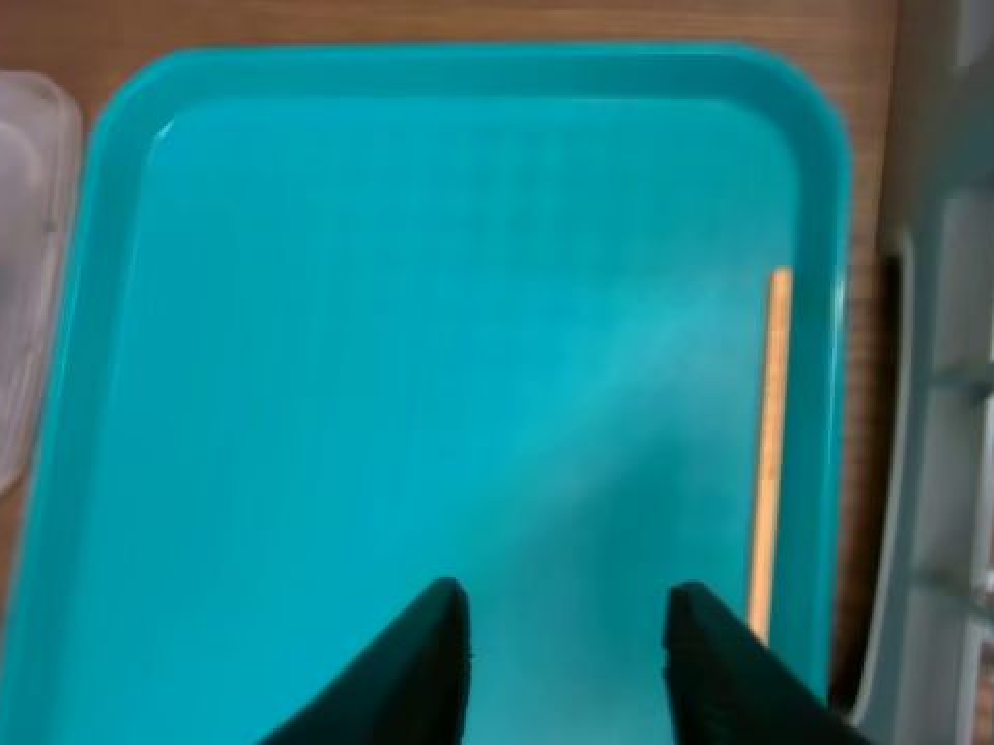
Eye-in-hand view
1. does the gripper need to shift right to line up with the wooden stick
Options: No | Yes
Yes
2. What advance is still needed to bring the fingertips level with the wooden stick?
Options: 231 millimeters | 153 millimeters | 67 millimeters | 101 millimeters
153 millimeters
